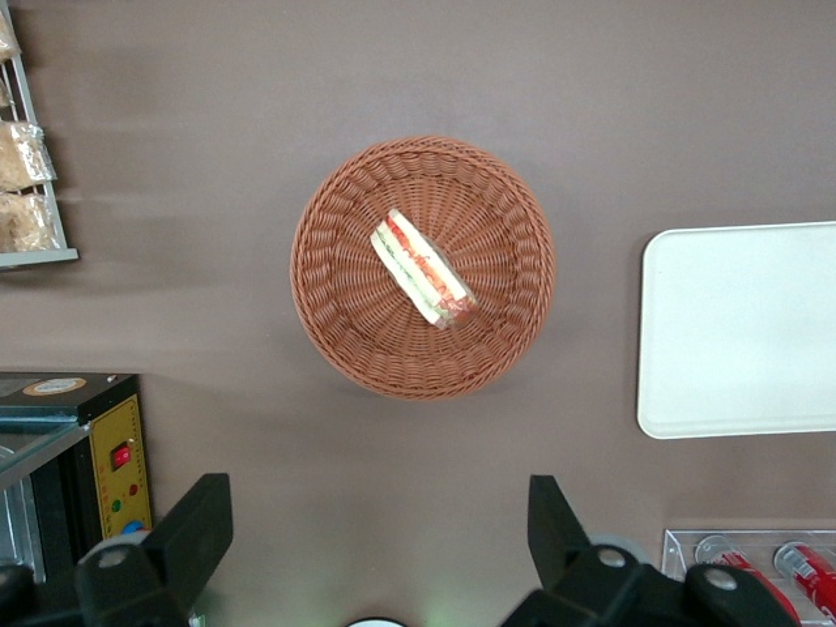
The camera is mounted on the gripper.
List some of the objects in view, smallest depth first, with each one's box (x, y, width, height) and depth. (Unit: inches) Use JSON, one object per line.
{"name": "wrapped sandwich", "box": [371, 209, 107, 120], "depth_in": 20.0}
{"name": "black and yellow machine", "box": [0, 372, 152, 209], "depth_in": 20.5}
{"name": "bread in plastic bag", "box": [0, 193, 60, 59], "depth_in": 22.3}
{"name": "round wicker basket", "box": [291, 136, 264, 264], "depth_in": 23.0}
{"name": "white tray", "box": [637, 222, 199, 217], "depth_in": 24.6}
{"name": "red soda can", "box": [695, 534, 106, 90], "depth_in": 26.8}
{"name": "clear plastic container", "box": [660, 529, 176, 98], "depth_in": 26.9}

